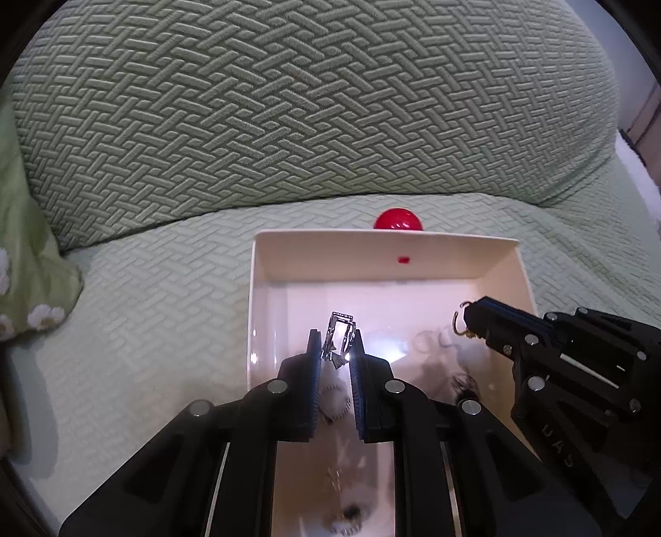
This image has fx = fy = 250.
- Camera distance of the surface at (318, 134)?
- 0.164m
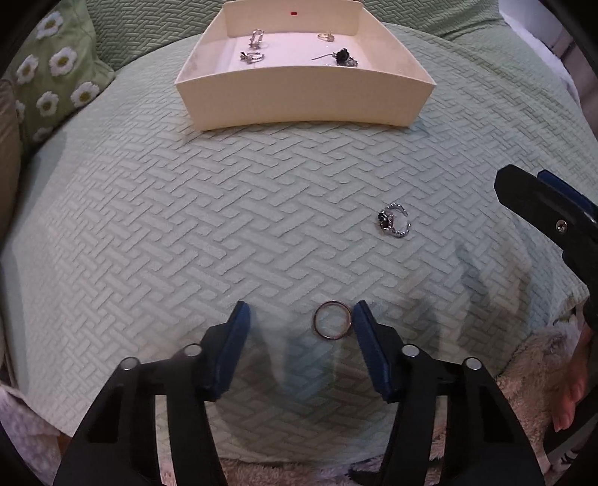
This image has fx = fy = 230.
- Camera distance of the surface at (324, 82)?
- 0.114m
